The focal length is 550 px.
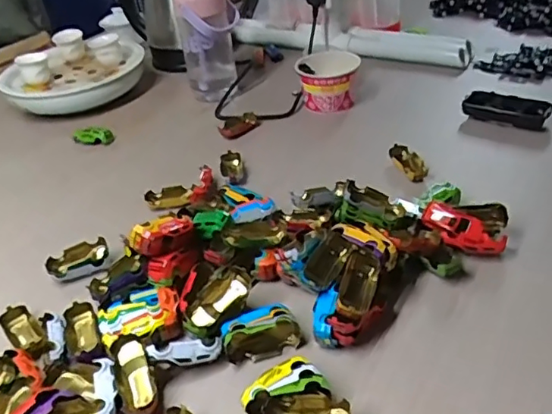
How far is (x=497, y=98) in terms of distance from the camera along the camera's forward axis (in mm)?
698

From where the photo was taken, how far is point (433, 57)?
838 millimetres

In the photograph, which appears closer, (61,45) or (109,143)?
(109,143)

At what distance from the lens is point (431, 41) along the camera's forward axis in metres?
0.857

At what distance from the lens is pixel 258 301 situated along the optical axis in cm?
54.2

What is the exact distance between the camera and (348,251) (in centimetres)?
52.3

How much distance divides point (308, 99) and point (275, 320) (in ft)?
1.419

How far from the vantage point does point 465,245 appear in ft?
1.730

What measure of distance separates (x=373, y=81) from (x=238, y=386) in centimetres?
55.6

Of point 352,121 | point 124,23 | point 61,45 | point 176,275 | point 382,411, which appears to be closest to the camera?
point 382,411

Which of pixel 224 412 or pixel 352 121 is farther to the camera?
pixel 352 121

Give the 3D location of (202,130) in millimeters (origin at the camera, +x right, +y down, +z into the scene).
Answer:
(-114, -118, 858)

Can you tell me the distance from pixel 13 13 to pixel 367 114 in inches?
73.60

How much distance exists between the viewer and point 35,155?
0.867m

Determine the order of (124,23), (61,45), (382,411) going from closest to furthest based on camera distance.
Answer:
(382,411) → (61,45) → (124,23)

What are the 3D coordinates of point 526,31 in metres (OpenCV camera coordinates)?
(0.373, -0.261, 0.825)

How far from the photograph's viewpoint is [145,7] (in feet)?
3.425

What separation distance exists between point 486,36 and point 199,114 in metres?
0.464

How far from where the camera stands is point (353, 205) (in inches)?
22.11

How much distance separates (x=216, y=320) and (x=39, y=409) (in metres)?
0.155

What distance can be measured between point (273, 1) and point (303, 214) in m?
0.650

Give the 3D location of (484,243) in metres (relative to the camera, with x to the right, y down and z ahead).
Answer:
(0.197, 0.035, 0.525)
